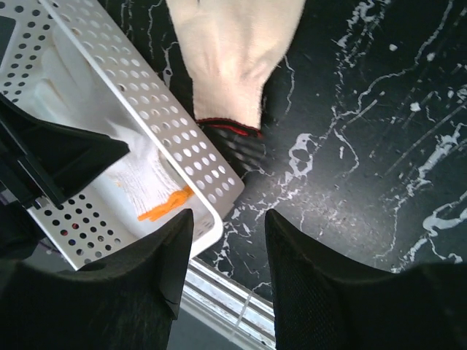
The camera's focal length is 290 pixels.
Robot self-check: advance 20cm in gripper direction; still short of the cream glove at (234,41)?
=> No.
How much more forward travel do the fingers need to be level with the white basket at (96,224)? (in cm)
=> Around 11.2cm.
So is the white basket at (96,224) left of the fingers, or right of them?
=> Left.
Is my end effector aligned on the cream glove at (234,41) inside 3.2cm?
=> Yes.
